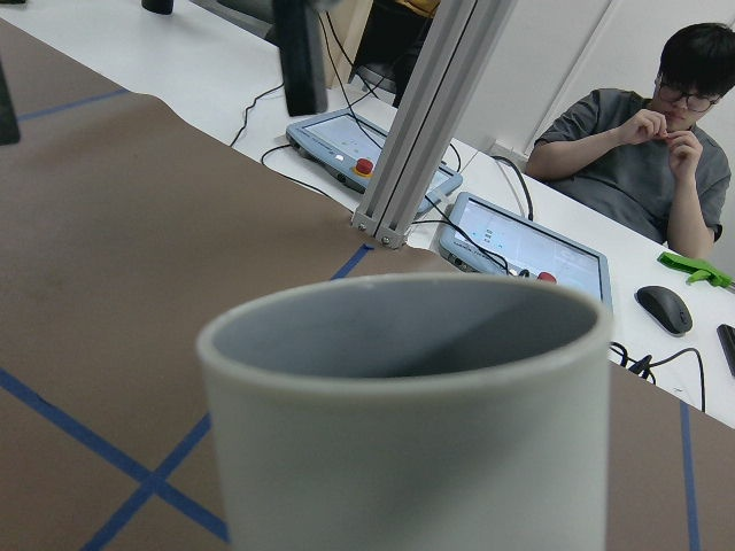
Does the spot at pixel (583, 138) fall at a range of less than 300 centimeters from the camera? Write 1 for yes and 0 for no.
1
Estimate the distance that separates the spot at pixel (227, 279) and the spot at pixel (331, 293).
38.5 centimeters.
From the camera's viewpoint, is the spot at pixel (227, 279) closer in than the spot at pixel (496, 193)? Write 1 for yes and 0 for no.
1
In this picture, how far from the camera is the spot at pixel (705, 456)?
54.8 centimeters.
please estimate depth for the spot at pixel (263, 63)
123.5 centimeters.
